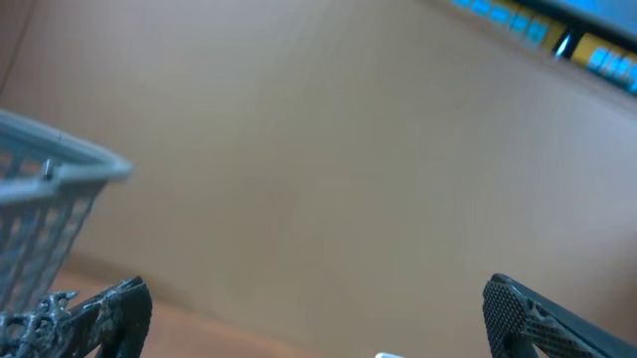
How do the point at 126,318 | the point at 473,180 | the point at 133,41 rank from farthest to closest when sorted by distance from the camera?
the point at 473,180, the point at 133,41, the point at 126,318

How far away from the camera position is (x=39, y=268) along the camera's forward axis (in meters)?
0.307

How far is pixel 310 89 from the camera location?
0.613m

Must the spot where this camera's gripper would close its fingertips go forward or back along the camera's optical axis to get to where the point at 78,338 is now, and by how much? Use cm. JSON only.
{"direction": "back", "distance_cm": 2.9}

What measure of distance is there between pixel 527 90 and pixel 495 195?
22.3 cm

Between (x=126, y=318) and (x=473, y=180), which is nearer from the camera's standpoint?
(x=126, y=318)

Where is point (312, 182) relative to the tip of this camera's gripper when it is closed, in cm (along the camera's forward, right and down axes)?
(53.9, -1.5, -2.9)

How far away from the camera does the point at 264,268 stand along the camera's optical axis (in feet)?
2.111

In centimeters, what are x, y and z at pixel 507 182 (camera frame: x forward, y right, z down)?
(67.4, 39.2, 0.5)

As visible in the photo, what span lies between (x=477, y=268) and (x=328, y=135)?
0.424 metres

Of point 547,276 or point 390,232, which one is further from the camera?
point 547,276

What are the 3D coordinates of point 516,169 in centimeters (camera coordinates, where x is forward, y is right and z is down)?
(67.3, 41.0, -2.2)

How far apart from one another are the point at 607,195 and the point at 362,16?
2.144 ft

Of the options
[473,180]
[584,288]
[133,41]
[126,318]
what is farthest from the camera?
[584,288]

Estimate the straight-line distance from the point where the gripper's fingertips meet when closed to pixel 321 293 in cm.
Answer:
59.8

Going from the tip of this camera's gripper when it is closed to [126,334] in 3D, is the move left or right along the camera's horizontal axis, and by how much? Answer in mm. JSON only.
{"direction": "left", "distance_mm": 48}

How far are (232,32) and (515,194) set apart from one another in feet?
2.142

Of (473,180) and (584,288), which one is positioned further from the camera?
(584,288)

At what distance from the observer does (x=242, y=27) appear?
58.9 cm

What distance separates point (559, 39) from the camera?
198.4 centimetres

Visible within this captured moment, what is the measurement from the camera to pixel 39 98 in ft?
1.876

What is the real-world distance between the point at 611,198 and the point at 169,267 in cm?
94.3

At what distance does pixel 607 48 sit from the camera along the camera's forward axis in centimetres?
203.6

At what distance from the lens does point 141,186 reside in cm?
60.4

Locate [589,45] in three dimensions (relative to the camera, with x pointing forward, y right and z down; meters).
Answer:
(2.029, 1.710, -0.856)

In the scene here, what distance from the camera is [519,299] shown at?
0.080 metres

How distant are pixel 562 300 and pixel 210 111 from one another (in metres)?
0.852
